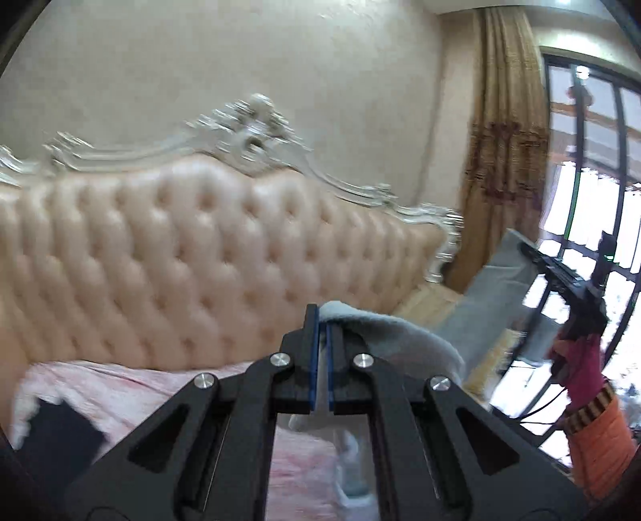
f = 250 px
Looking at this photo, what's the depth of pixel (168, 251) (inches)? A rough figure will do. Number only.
24
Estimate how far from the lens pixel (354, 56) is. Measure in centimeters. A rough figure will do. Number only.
94
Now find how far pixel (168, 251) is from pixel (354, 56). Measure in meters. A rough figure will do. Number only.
1.23
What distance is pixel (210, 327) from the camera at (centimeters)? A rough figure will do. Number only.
71
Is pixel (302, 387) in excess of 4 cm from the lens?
yes
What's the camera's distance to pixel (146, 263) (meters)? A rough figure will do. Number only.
0.57
